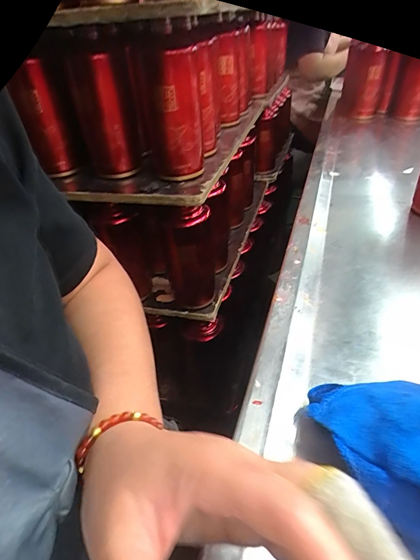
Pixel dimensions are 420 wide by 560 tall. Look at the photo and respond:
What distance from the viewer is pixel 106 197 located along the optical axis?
509 millimetres

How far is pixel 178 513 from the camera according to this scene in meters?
0.149

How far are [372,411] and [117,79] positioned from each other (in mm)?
467

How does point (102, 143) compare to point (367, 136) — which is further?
point (367, 136)

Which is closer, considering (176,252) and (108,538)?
(108,538)

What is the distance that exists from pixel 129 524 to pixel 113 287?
0.222 metres

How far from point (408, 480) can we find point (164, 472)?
13.9 centimetres

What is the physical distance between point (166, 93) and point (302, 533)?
0.450 m

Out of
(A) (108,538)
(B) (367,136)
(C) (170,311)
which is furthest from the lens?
(B) (367,136)

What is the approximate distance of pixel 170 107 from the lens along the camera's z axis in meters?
0.447

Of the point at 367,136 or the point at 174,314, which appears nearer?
the point at 174,314

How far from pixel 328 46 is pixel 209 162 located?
0.769 metres

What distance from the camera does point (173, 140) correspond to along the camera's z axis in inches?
19.05

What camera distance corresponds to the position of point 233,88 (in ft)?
2.172

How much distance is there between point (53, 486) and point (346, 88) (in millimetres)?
974

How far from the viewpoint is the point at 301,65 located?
3.895ft

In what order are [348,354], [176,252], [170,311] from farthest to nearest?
1. [170,311]
2. [176,252]
3. [348,354]

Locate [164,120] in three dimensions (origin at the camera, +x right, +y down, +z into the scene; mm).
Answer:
(-59, -204, 468)

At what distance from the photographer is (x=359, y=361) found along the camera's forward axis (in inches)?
12.43

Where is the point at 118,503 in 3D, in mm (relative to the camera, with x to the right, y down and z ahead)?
(-38, 93, 152)

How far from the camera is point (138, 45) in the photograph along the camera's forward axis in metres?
0.432

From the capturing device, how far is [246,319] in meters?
0.870

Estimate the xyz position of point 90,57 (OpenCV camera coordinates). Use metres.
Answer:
(-0.143, -0.268, 0.440)
